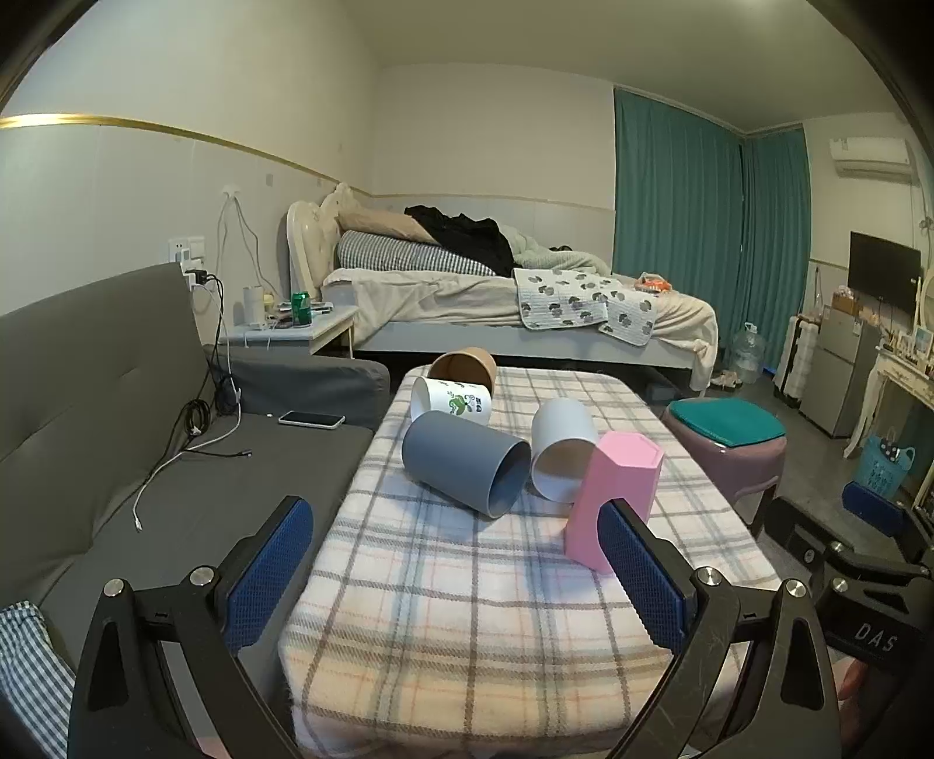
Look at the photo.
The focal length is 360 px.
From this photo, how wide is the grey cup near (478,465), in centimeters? The grey cup near (478,465): about 6.6 cm.
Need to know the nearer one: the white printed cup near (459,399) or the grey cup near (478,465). The grey cup is in front.
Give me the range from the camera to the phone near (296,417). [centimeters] Roughly 85.9 cm.
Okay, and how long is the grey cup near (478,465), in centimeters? Estimated 11.8 cm.
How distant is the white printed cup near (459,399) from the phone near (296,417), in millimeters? Estimated: 609 mm.
